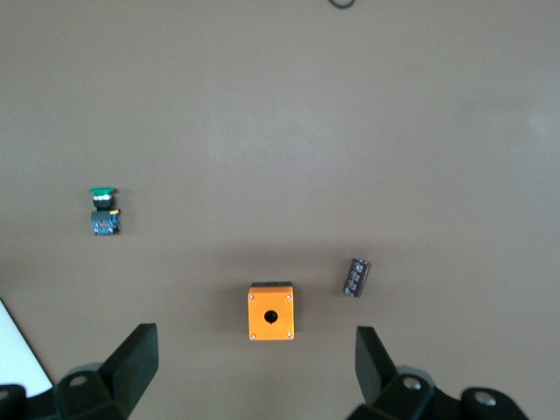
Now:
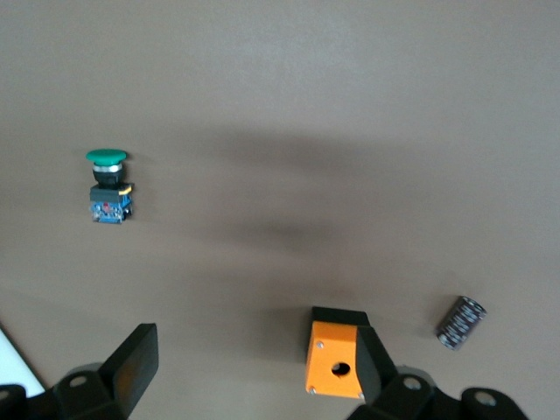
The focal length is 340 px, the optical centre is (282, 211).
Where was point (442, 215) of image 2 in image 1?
[324, 201]
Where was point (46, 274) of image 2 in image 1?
[60, 285]
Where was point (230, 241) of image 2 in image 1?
[187, 240]
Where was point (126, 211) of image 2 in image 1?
[115, 227]
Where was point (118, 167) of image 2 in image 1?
[109, 196]
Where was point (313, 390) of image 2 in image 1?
[254, 337]
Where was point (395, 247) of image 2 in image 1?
[299, 228]
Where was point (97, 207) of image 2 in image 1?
[96, 224]
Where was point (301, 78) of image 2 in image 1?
[217, 128]
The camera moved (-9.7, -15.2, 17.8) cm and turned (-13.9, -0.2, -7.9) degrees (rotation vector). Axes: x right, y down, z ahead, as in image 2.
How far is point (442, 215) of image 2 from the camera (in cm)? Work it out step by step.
Same point in image 1: (324, 201)
Lens distortion: small
Without the rotation = (324, 201) rotated by (13.9, 0.2, 7.9) degrees = (334, 123)
Disparity in x = 334 - 442 = -108 px
Pixels from centre = 334 - 282 = 52 px
Depth = (focal length · move right - pixels from centre · move ahead) / disparity = (340 · (-9.7) - 52 · 17.8) / (-108) = (-3298 - 925.6) / (-108) = -4223.6 / (-108) = 39.1 cm
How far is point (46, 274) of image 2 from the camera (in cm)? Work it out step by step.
Same point in image 1: (60, 285)
Lens distortion: small
Without the rotation = (60, 285) rotated by (13.9, 0.2, 7.9) degrees = (62, 171)
Disparity in y = 171 - 274 = -103 px
Pixels from centre = 171 - 211 = -40 px
Depth = (focal length · move down - pixels from centre · move ahead) / disparity = (340 · (-15.2) - (-40) · 17.8) / (-103) = (-5168 - (-712)) / (-103) = -4456 / (-103) = 43.3 cm
